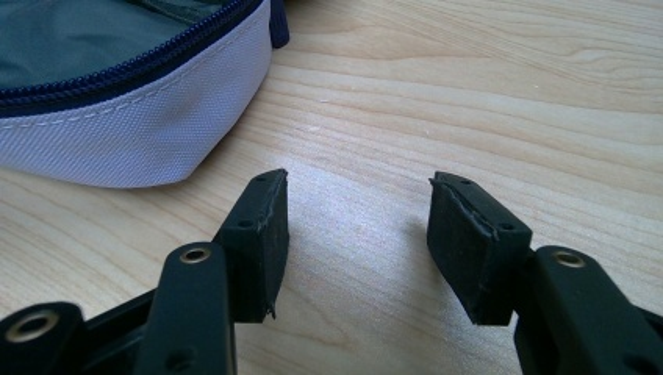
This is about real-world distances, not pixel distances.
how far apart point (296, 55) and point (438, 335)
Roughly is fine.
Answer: 12 centimeters
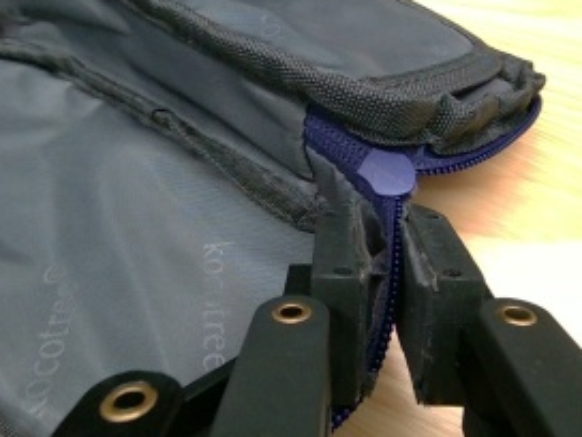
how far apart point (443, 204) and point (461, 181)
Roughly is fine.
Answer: 1 centimeter
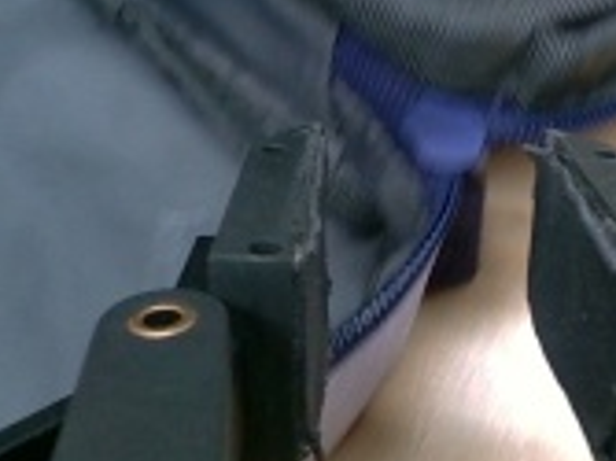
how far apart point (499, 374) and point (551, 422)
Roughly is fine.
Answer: 1 centimeter
